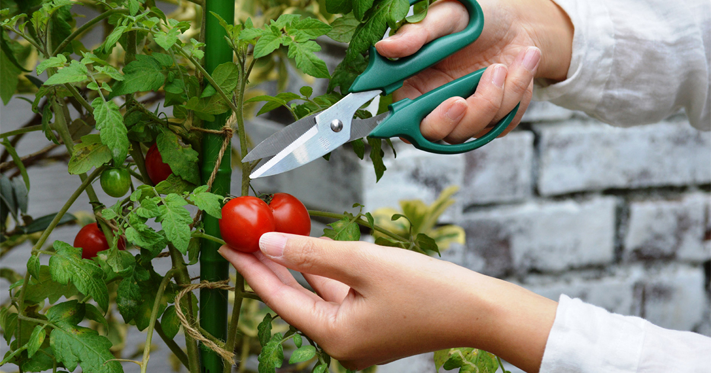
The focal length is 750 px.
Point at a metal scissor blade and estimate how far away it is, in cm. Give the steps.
Pixel: (317, 136)
Opposite edges: (251, 177), (379, 89)
Apparent size = √((379 − 251)² + (177 − 89)²) = 155 px
Actual size ≈ 8.1 cm
Distance from the camera = focal length × actual size / apparent size = 750 × 8.1 / 155 = 39.2 cm
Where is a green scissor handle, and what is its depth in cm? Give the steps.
Pixel: (428, 103)
Opposite edges: (371, 131), (518, 106)
Apparent size = √((518 − 371)² + (131 − 106)²) = 149 px
Actual size ≈ 8.2 cm
Distance from the camera = focal length × actual size / apparent size = 750 × 8.2 / 149 = 41.3 cm
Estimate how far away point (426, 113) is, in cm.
41.7
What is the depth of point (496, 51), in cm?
49.9
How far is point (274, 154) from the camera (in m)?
0.390
